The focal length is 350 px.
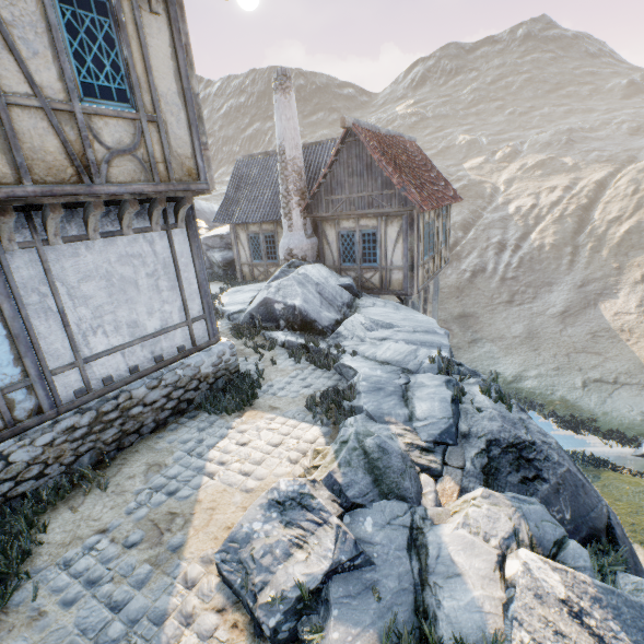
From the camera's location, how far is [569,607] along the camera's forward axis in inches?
116

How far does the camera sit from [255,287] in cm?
1474

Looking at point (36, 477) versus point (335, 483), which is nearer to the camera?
point (335, 483)

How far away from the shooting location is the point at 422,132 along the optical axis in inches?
2945

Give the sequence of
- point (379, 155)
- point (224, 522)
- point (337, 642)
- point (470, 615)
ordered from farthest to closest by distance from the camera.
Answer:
point (379, 155) > point (224, 522) > point (470, 615) > point (337, 642)

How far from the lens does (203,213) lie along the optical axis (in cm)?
4416

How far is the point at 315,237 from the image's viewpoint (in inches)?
556

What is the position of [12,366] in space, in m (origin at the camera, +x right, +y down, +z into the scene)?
(-4.17, 0.61, 4.62)

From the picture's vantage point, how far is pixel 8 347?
180 inches

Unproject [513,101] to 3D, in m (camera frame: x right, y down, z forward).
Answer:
(40.98, -47.38, 76.57)

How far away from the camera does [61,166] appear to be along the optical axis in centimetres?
435

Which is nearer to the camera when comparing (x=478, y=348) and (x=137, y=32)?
(x=137, y=32)

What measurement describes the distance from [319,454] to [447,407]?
229 centimetres

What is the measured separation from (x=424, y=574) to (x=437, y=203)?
12344 millimetres

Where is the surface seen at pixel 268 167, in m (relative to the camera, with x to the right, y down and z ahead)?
(-2.56, -7.30, 16.63)

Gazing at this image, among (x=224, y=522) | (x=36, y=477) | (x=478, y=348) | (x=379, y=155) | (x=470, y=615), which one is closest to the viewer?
(x=470, y=615)

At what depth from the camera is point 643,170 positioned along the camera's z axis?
127 feet

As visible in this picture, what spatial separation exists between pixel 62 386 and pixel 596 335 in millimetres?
32264

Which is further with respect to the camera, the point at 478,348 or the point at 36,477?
the point at 478,348

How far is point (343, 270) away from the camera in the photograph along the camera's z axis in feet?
46.1

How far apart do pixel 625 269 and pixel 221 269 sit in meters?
33.4

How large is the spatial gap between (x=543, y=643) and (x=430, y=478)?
188cm

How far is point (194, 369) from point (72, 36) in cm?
513
